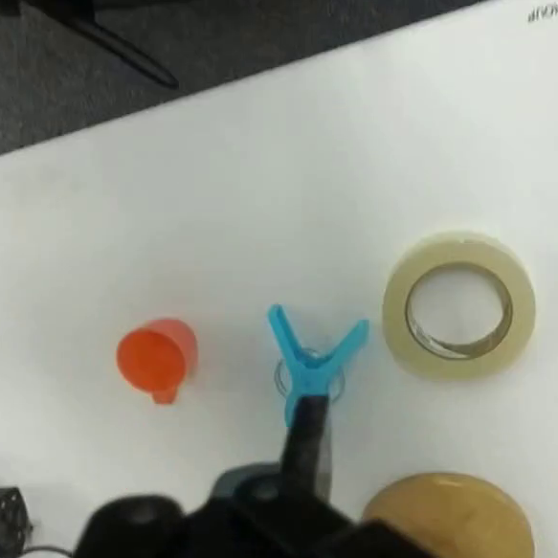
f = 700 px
Does the width of the white tape exceed 20 cm? Return a boolean. Answer: false
What depth does the camera see the blue clamp at? Answer: around 56.7 cm
Roughly how far is the orange-red cup seen at column 155, row 357 from the blue clamp seen at column 312, row 370 in the actual scene? Answer: around 12.4 cm
